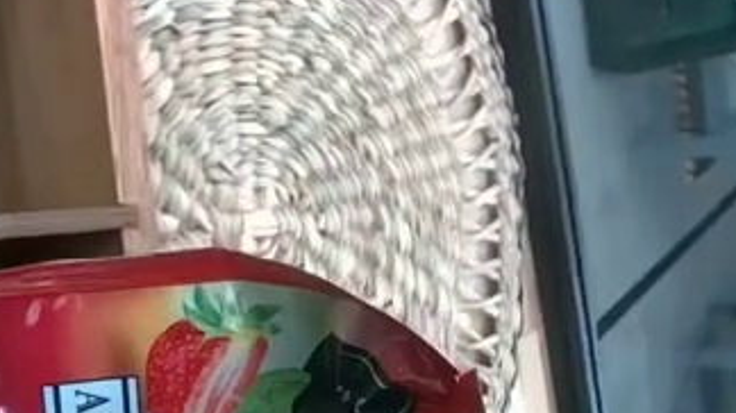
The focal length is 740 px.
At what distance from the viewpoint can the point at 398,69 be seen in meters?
0.298

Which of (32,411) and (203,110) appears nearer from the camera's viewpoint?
(32,411)

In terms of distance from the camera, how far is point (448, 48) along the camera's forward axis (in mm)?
330

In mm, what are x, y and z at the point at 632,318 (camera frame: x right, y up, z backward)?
(986, -431, -2885)

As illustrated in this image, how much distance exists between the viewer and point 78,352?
94mm

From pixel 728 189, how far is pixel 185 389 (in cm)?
425.6

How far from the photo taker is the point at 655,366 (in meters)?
3.035

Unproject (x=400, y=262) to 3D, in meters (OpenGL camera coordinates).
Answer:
(0.012, -0.022, -0.290)

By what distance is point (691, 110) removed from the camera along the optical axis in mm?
3110

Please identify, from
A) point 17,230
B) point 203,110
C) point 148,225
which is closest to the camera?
point 17,230

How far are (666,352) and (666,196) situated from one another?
0.643 m

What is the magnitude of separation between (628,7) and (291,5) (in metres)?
2.514

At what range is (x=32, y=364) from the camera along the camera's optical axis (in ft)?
0.303

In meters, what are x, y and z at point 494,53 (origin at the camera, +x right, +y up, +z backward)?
(0.057, 0.070, -0.363)

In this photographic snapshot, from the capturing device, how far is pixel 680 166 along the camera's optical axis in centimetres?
333.3

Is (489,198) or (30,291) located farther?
(489,198)

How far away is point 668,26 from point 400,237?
246.4 cm

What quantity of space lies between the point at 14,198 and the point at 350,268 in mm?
133

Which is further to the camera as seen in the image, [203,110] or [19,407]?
[203,110]

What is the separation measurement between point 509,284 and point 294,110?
0.523 ft

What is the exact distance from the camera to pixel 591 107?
264.2cm

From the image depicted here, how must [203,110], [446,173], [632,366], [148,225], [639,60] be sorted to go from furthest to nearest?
1. [632,366]
2. [639,60]
3. [446,173]
4. [203,110]
5. [148,225]

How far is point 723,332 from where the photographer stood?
351.6cm
